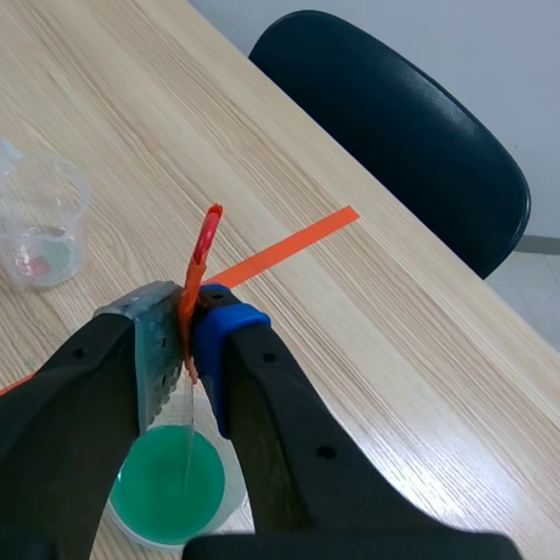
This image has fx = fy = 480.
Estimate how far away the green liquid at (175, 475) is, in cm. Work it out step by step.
Actual size ≈ 7.8 cm
Edge pixels: (144, 537), (196, 434)
Apparent size = √((196 - 144)² + (537 - 434)²) = 115 px
Depth = focal length × actual size / apparent size = 480 × 7.8 / 115 = 32.6 cm
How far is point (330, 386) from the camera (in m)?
0.427
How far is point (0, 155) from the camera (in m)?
0.395
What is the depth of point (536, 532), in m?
0.391
